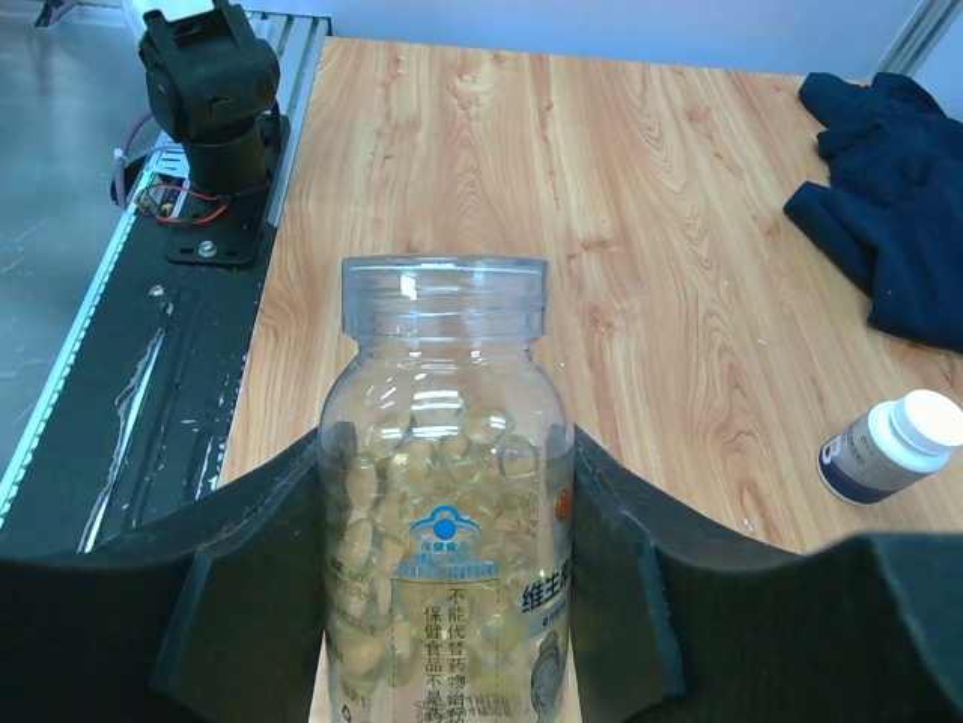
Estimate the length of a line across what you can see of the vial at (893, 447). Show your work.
Actual size: about 5.1 cm
Endpoints: (873, 408), (912, 483)
Apparent size = sqrt((912 - 873)^2 + (483 - 408)^2) = 85 px
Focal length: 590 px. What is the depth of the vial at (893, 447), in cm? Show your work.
Distance = focal length * actual size / apparent size = 590 * 5.1 / 85 = 35.4 cm
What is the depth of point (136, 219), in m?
0.489
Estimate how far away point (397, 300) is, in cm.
9.5
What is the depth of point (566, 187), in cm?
57.2
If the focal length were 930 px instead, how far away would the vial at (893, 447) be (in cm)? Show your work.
Distance = focal length * actual size / apparent size = 930 * 5.1 / 85 = 55.8 cm
